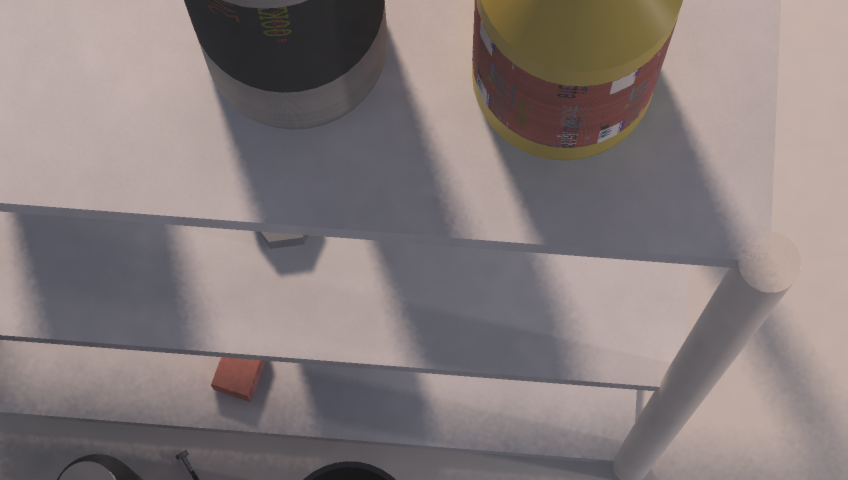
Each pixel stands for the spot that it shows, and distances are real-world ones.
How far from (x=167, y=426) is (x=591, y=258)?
1.099ft

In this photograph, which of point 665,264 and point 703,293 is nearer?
point 665,264

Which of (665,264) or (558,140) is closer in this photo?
(558,140)

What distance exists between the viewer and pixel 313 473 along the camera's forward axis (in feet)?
3.456

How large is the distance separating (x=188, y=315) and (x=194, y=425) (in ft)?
0.814

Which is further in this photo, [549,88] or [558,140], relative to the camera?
[558,140]

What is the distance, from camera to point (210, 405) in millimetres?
1152

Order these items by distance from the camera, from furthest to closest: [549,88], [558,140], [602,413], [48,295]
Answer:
1. [602,413]
2. [48,295]
3. [558,140]
4. [549,88]

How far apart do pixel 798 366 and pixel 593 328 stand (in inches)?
11.50

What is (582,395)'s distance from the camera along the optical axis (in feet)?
3.776

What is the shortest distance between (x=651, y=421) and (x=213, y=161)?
35.0 centimetres

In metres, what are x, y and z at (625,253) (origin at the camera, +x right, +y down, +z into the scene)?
(0.065, 0.004, 0.667)

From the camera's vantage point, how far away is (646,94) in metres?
0.639

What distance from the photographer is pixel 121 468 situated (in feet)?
3.545

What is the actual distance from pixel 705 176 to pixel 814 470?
52.0 centimetres

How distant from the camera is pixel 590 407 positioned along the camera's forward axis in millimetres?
1149

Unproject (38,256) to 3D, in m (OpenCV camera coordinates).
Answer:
(-0.170, 0.007, 0.919)

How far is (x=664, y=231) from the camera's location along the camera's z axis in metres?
0.666

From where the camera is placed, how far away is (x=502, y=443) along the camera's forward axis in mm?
1145

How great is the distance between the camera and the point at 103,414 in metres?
1.151

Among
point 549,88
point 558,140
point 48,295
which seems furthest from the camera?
point 48,295

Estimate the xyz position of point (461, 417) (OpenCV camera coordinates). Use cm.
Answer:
(2.1, 9.8, 114.9)

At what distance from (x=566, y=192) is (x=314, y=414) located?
505 millimetres
